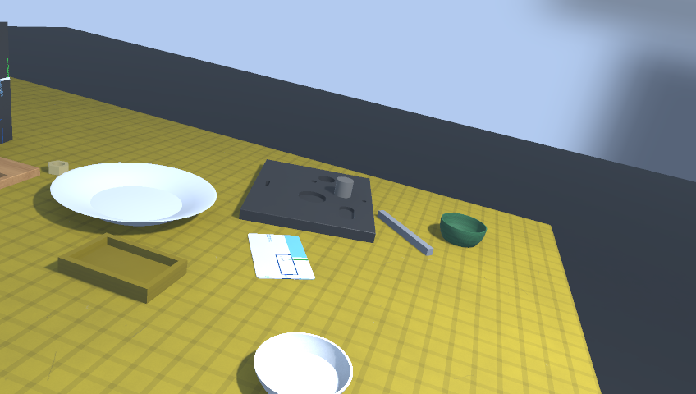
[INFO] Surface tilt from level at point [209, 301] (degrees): 0
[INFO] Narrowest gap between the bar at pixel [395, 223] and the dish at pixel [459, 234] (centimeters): 4.0
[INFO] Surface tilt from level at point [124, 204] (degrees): 0
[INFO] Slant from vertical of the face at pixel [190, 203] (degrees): 63
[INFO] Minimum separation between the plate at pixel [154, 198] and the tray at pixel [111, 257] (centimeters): 1.4
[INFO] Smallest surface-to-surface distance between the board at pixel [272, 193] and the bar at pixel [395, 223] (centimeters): 0.8
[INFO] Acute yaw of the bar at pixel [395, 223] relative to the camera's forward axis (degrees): 34
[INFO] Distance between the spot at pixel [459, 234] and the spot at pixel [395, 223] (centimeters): 7.6
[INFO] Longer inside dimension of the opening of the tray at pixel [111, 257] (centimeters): 7.1
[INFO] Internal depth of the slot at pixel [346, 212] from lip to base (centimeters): 0.4
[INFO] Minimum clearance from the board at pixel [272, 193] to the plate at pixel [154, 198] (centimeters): 2.7
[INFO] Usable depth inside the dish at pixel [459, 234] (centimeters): 1.9
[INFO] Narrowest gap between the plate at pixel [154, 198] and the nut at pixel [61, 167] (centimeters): 3.1
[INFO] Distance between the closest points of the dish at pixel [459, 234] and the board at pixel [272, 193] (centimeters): 8.2
